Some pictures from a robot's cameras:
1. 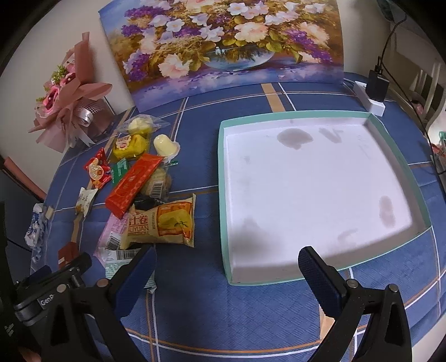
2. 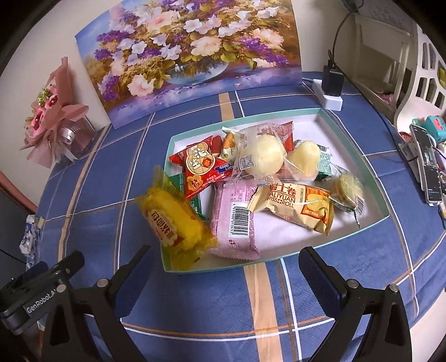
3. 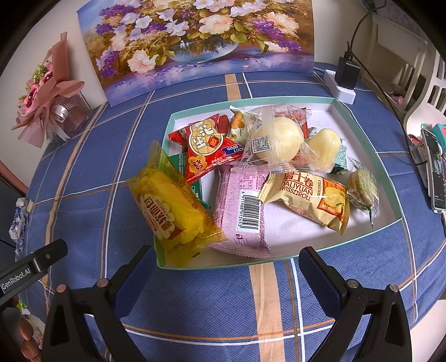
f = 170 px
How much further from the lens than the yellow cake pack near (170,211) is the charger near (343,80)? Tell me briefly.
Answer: 98 mm behind.
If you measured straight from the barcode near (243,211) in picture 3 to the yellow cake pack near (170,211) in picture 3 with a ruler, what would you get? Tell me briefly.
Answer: That's roughly 62 mm.
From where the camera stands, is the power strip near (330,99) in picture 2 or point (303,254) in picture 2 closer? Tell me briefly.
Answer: Pretty sure it's point (303,254) in picture 2.
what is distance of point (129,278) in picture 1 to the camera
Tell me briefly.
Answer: The camera is 68 mm from point (129,278) in picture 1.
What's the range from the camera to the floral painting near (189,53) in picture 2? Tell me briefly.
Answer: The depth is 308 mm.
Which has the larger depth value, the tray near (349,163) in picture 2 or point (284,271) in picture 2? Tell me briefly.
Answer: Probably the tray near (349,163) in picture 2.
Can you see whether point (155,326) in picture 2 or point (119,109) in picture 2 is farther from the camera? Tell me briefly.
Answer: I think point (119,109) in picture 2.
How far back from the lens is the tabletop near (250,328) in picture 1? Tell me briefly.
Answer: It's about 138 mm away.
